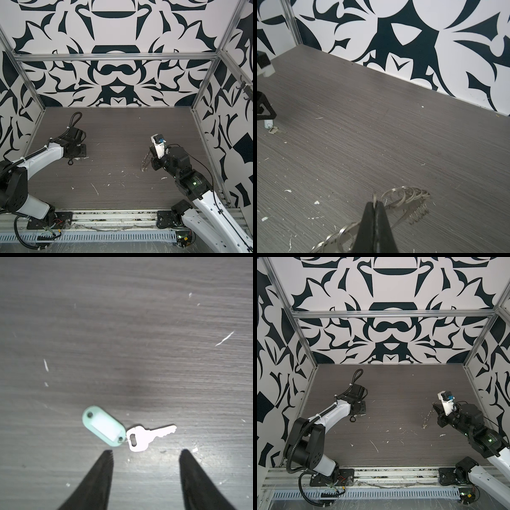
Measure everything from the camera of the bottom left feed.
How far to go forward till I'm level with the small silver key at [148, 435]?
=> 4.8 cm
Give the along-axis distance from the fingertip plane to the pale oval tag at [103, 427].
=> 4.9 cm
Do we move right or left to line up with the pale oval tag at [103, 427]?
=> left
